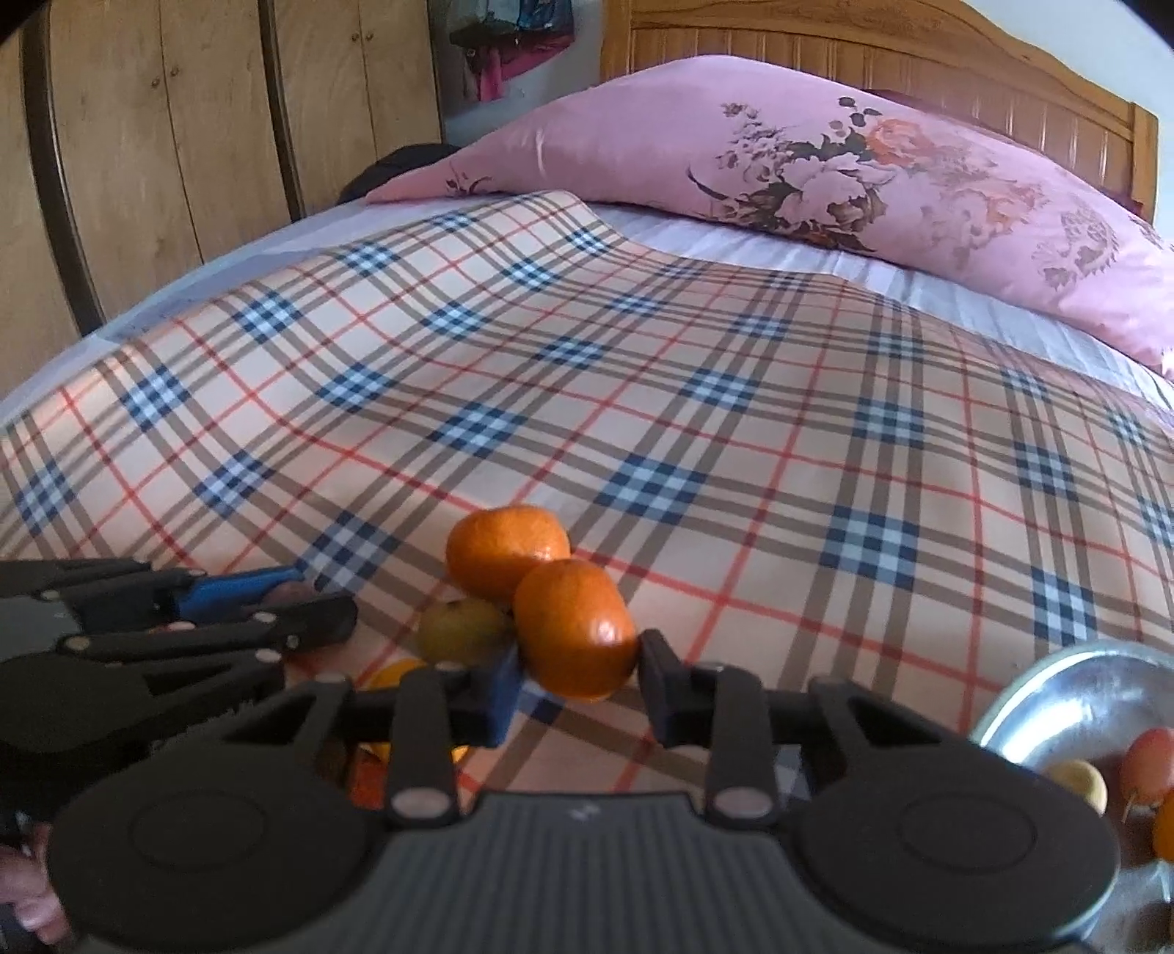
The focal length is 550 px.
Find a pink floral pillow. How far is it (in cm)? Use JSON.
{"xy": [735, 140], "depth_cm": 54.2}
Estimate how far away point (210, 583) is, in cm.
16.5
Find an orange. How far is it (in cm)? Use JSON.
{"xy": [577, 630], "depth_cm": 13.3}
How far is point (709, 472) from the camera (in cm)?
25.5
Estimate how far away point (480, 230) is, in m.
0.441
